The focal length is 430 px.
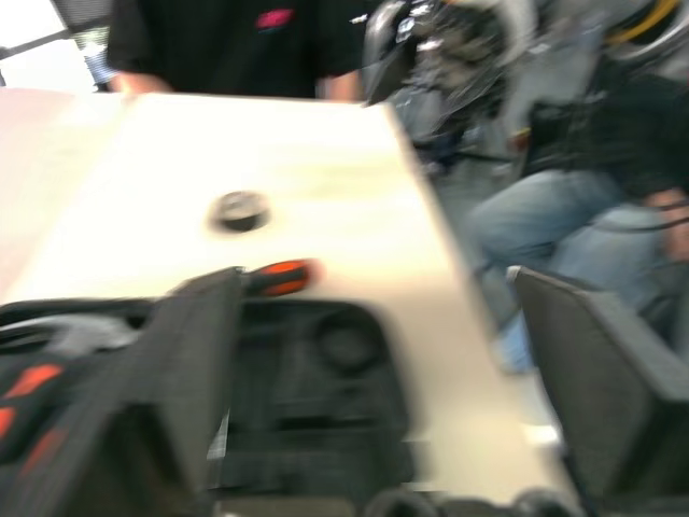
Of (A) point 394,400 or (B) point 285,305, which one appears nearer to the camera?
(A) point 394,400

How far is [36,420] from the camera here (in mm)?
232

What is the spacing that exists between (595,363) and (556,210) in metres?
1.07

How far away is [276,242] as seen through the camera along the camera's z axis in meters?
0.41

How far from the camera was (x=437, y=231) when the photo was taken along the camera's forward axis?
1.495 ft

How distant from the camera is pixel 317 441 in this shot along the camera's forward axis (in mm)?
251

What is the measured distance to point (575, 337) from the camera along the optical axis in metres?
0.08

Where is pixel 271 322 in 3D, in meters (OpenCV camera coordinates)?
(-0.053, 0.046, 0.314)

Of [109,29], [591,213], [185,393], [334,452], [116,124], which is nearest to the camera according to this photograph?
[185,393]

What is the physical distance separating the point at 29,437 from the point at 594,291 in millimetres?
276

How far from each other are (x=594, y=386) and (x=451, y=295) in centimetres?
31.3

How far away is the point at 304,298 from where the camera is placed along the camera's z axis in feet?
1.04

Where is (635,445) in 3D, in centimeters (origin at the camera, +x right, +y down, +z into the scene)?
(4.4, 2.8, 6.4)

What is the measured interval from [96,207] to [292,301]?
0.25 m

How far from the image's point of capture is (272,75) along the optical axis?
87.0cm

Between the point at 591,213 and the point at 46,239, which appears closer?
the point at 46,239

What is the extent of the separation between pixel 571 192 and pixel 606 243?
209 millimetres

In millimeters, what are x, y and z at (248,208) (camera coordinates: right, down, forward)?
(-99, -53, 436)

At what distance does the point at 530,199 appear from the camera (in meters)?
1.08

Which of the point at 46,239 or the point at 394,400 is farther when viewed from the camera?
the point at 46,239

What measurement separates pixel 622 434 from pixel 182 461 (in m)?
0.07

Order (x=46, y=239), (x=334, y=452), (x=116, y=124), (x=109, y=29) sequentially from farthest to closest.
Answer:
1. (x=109, y=29)
2. (x=116, y=124)
3. (x=46, y=239)
4. (x=334, y=452)

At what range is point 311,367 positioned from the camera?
278 mm
